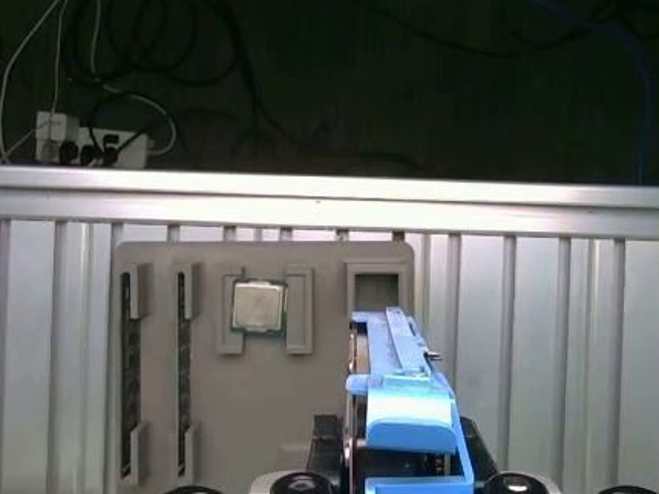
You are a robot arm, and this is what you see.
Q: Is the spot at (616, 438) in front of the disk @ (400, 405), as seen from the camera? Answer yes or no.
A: No
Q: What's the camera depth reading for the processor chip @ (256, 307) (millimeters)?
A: Approx. 411 mm
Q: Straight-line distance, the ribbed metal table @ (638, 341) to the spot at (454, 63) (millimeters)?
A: Approx. 900 mm
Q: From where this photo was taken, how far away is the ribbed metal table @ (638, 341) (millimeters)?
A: Approx. 423 mm
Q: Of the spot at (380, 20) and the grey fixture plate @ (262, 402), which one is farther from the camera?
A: The spot at (380, 20)
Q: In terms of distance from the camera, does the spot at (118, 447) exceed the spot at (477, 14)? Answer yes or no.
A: No
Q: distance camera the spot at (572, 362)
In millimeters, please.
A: Approx. 426 mm
